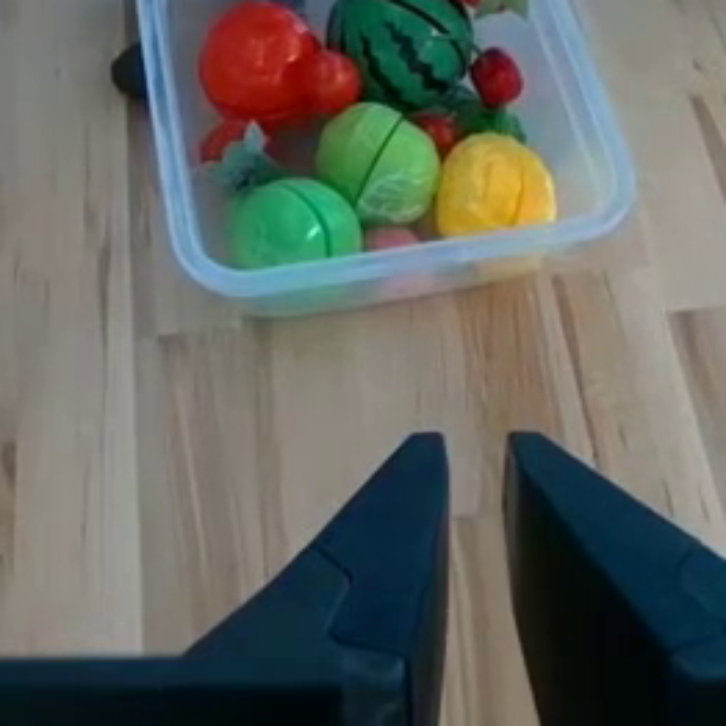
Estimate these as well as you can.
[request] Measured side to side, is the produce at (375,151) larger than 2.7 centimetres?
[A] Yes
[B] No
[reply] A
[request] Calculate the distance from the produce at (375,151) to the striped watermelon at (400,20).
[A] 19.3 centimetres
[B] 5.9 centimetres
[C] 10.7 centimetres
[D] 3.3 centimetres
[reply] B
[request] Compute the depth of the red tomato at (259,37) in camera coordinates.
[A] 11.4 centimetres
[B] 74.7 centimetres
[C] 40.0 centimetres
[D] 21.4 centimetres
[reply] C
